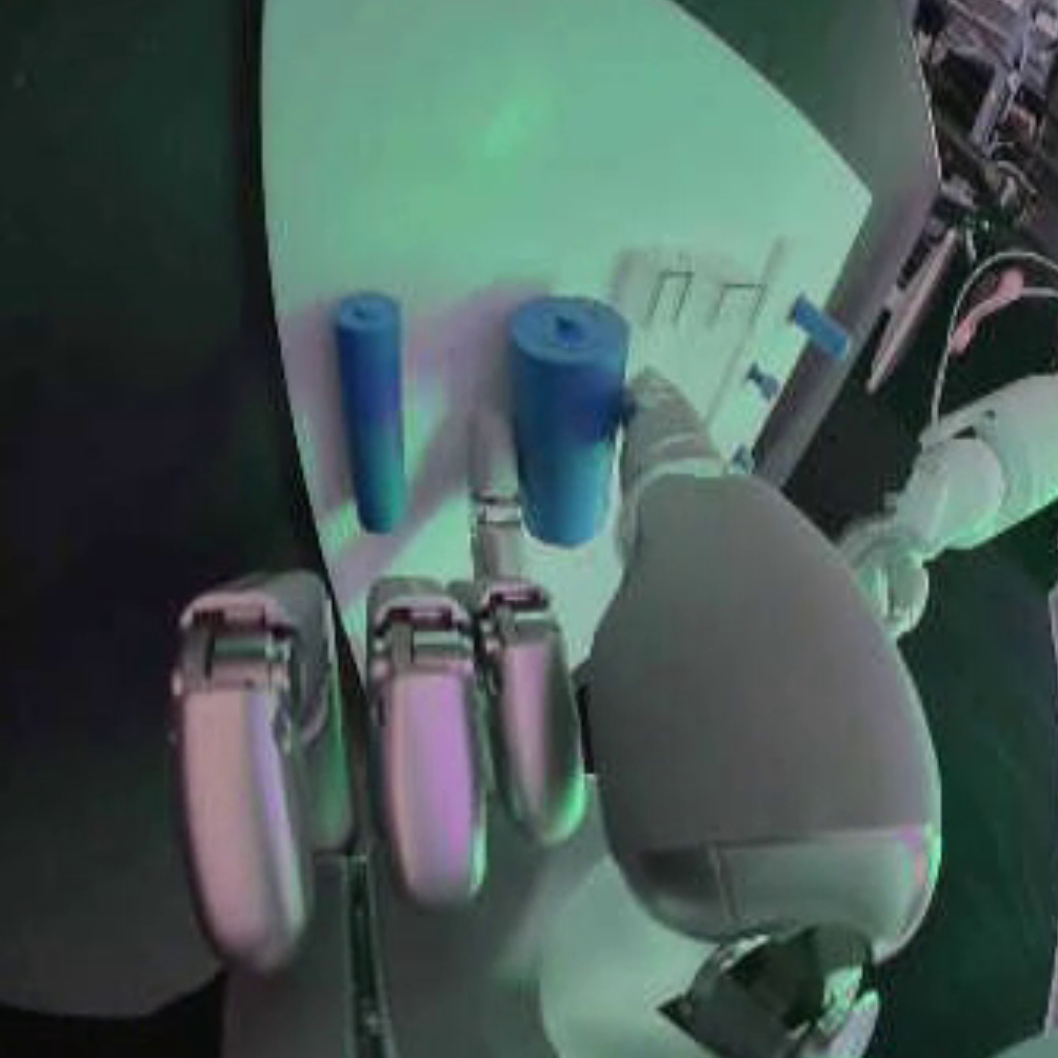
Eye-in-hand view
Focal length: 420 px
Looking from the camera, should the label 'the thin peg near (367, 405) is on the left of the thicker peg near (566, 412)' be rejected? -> no
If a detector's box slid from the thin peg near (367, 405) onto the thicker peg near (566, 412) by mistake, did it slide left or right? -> right
